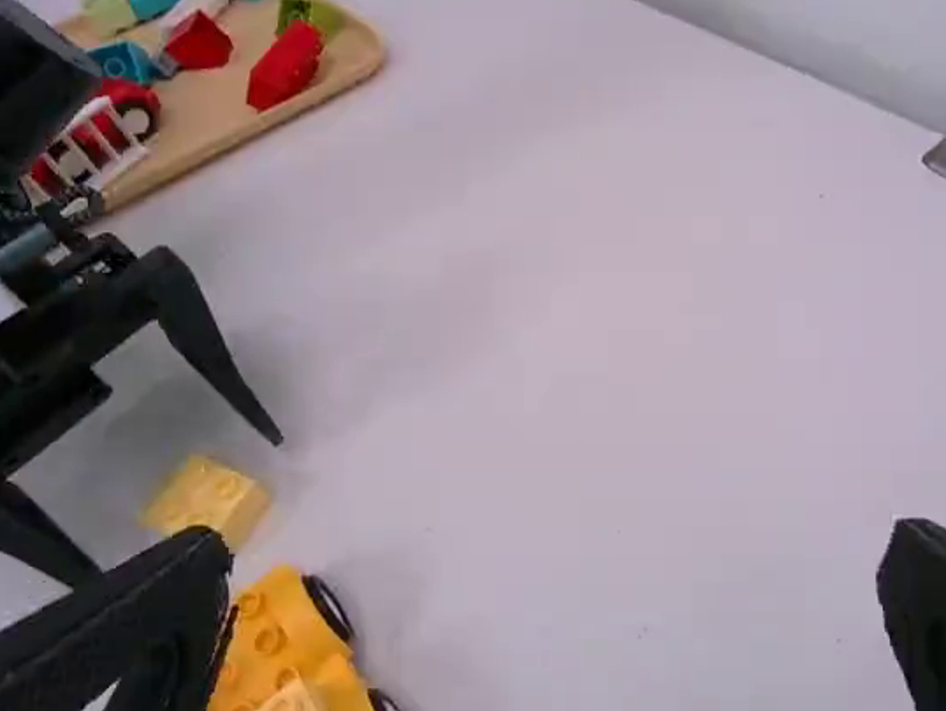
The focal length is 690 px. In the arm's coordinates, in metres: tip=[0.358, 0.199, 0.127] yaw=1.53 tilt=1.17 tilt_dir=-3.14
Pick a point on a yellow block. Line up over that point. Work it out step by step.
Yellow block: pixel (206, 493)
Spot straight below the gripper: below the image
Gap right in the image ≈ -0.156 m
Gap up in the image ≈ 0.087 m
Image right, in the arm's axes = (cos(yaw), sin(yaw)) = (cos(1.53), sin(1.53)) = (0.041, 0.999)
Image up, in the arm's axes = (-sin(yaw), cos(yaw)) = (-0.999, 0.041)
Move = gap right × image right + gap up × image up = -0.156 × (0.041, 0.999) + 0.087 × (-0.999, 0.041) = (-0.093, -0.152) m
Goal = tip + move = (0.358, 0.199) + (-0.093, -0.152) = (0.265, 0.047) m
Length of the move = √((-0.093)² + (-0.152)²) = 0.178 m
Lined up already (within 0.02 m)? 0.178 ≥ 0.02, so no
